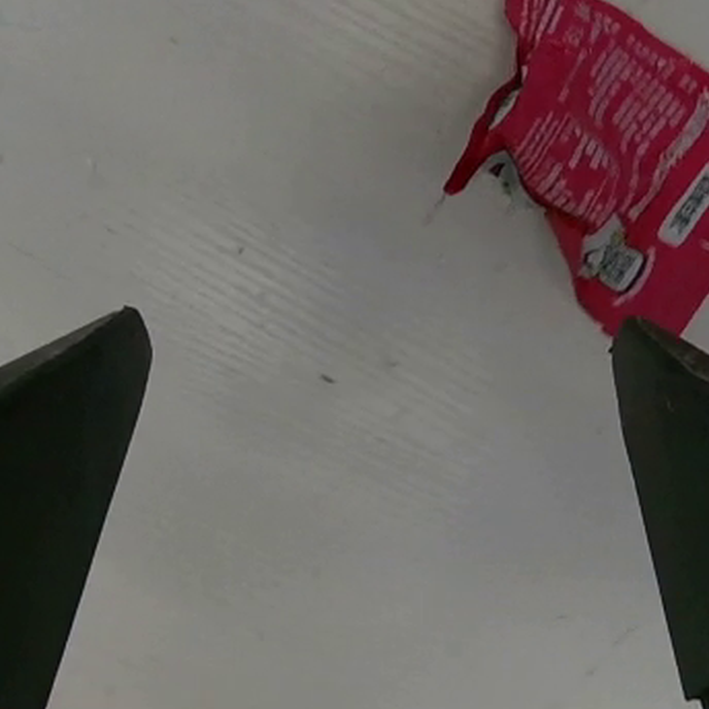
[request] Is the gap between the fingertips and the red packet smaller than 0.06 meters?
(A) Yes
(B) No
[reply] (B) No
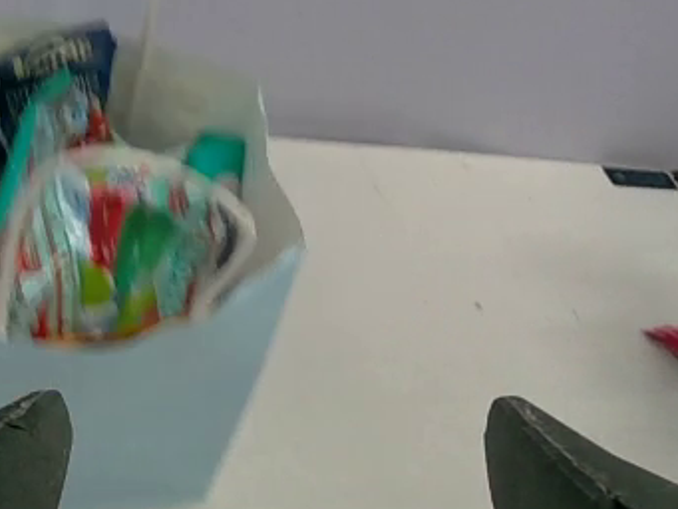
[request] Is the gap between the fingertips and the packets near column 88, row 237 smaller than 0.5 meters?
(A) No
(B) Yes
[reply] (B) Yes
